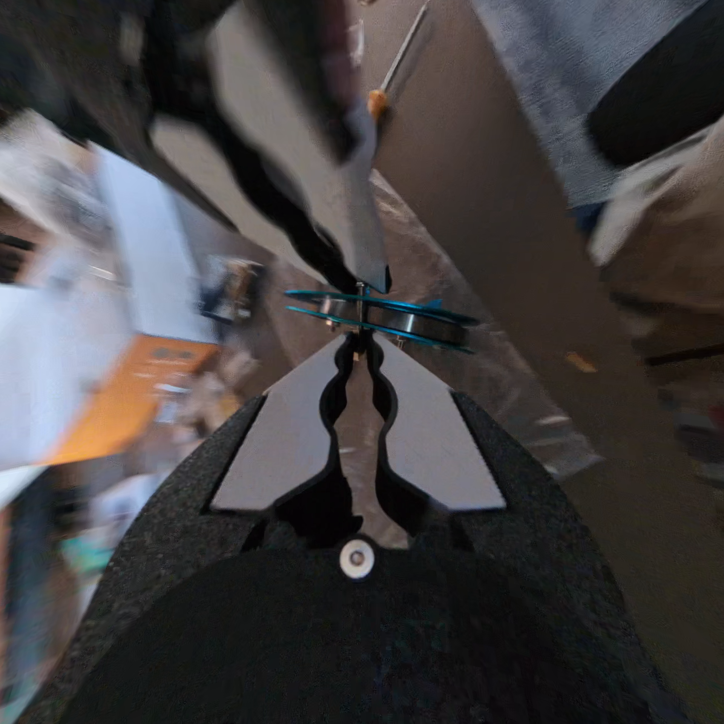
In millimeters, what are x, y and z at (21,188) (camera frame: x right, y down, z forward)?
(-432, -220, 385)

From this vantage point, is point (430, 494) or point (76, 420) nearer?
point (430, 494)

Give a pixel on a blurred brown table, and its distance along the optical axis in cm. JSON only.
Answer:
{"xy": [490, 164], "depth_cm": 22.5}

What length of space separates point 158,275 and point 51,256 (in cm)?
30.4

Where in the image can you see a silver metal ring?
(385, 318)

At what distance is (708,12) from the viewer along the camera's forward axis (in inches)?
8.88

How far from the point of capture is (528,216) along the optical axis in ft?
0.69

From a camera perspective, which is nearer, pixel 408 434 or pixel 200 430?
pixel 408 434

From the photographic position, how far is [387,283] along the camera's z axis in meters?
0.15

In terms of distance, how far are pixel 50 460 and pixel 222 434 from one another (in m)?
0.50

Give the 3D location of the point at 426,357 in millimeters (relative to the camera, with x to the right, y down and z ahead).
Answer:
(51, -3, 239)

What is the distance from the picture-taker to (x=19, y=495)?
909 mm

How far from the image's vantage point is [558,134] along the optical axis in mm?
823

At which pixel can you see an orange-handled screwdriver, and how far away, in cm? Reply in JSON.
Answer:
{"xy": [377, 103], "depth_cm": 26.6}

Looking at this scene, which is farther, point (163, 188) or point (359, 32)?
point (163, 188)

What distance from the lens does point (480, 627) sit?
0.144 ft

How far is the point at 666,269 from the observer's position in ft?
0.70

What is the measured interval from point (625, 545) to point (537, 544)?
18.0 centimetres

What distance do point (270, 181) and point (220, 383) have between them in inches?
11.14

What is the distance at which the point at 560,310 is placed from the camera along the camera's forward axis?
0.646 feet
